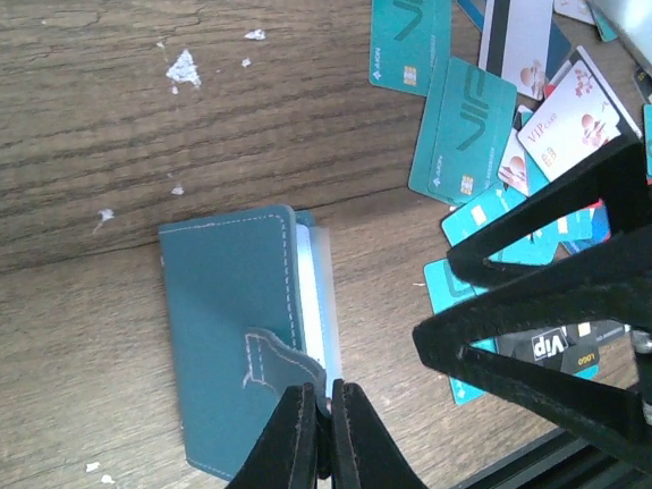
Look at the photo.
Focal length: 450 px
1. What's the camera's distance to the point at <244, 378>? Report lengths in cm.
15.8 centimetres
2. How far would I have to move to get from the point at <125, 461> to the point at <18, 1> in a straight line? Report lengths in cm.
20.5 centimetres
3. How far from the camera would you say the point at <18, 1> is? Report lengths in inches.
7.4 inches
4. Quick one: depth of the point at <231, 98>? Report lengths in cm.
22.1 centimetres
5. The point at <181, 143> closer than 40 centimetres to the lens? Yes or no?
yes
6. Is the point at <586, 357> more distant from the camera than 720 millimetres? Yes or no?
no
